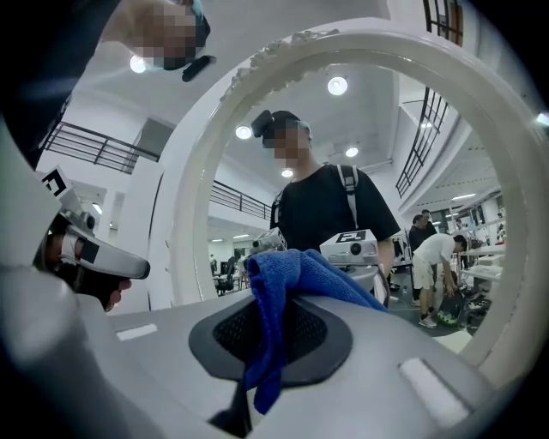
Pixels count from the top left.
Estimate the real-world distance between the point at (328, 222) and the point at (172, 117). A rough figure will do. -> 4783 mm
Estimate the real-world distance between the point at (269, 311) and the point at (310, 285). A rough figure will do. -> 34 mm
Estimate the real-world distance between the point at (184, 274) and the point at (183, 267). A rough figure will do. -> 16 mm
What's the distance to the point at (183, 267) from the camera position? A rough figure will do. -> 214 mm
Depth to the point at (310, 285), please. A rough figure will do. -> 87 mm
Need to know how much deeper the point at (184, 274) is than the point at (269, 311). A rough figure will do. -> 136 mm
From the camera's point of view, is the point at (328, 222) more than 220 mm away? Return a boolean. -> true
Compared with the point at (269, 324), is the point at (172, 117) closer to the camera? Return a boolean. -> false
